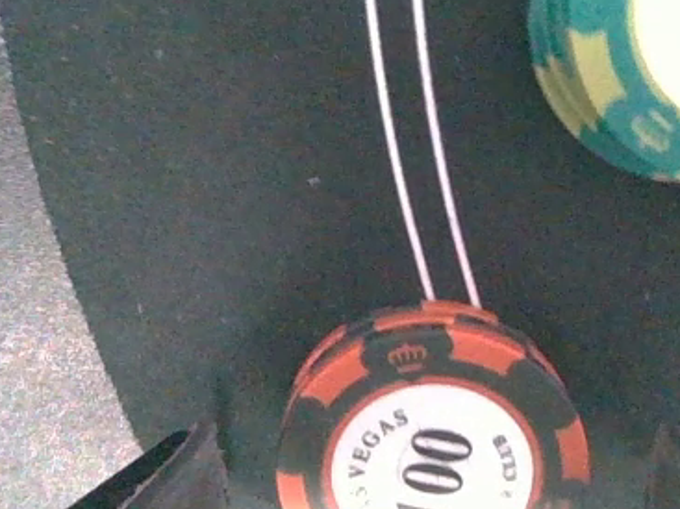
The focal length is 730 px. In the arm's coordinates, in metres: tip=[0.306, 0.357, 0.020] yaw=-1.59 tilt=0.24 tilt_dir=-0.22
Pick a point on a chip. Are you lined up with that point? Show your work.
Chip: at (434, 465)
Going straight down, the gripper lands at: (437, 465)
Error right in the image ≈ 0.000 m
Error up in the image ≈ 0.002 m
Image right, in the arm's axes = (cos(yaw), sin(yaw)) = (cos(-1.59), sin(-1.59)) = (-0.019, -1.000)
Image up, in the arm's axes = (-sin(yaw), cos(yaw)) = (1.000, -0.019)
Move = error right × image right + error up × image up = 0.000 × (-0.019, -1.000) + 0.002 × (1.000, -0.019) = (0.002, 0.000) m
Goal = tip + move = (0.306, 0.357) + (0.002, 0.000) = (0.308, 0.357) m
Length of the move = √(0.002² + 0.000²) = 0.002 m
Lined up (within 0.02 m)? 0.002 < 0.02, so yes
